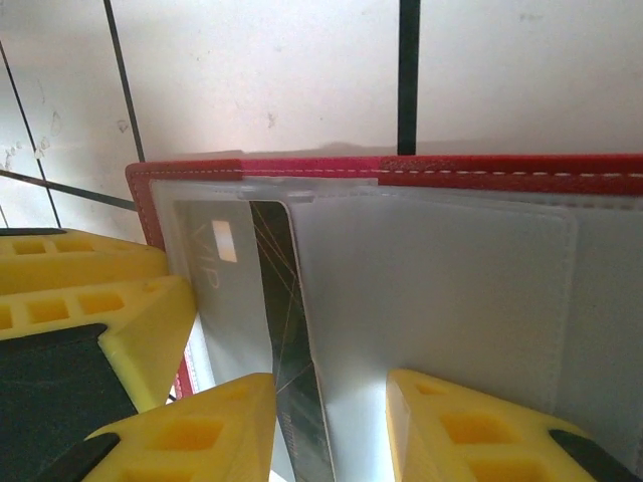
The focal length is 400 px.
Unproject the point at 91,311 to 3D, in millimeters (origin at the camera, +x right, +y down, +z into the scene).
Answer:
(-61, 18, 105)

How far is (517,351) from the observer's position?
0.074 meters

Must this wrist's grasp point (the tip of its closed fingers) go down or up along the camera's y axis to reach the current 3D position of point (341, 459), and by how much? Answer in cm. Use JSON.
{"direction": "down", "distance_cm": 2.9}

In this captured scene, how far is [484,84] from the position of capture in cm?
6.4

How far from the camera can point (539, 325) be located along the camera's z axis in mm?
70

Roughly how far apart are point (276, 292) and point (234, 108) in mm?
49

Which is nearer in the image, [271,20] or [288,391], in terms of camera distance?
[271,20]

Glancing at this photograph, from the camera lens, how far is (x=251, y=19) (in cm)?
8.8

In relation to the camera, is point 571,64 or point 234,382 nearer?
point 571,64

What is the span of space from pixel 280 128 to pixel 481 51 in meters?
0.047

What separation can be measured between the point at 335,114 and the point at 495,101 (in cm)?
3.2

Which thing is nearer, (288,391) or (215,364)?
(288,391)

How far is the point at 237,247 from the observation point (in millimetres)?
112

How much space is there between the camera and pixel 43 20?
14.6 centimetres

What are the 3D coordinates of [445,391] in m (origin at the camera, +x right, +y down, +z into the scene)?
(0.024, 0.028, 0.077)

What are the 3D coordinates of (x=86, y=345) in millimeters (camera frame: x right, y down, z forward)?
(-53, 23, 89)

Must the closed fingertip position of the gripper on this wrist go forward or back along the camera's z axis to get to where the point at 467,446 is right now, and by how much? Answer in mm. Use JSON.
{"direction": "back", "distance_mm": 34}

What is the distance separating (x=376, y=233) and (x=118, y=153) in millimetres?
111

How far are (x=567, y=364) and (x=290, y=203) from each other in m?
0.065

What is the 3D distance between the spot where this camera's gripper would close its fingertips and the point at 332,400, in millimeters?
19

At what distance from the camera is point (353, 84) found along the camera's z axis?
7.9 centimetres

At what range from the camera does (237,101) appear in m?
0.100

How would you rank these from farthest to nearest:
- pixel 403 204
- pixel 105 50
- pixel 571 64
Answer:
pixel 105 50
pixel 403 204
pixel 571 64

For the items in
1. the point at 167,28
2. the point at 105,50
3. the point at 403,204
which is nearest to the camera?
the point at 403,204

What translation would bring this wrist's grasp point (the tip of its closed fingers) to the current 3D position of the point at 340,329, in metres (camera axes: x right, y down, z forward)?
(0.003, -0.013, 0.006)

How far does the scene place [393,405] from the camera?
8.2 centimetres
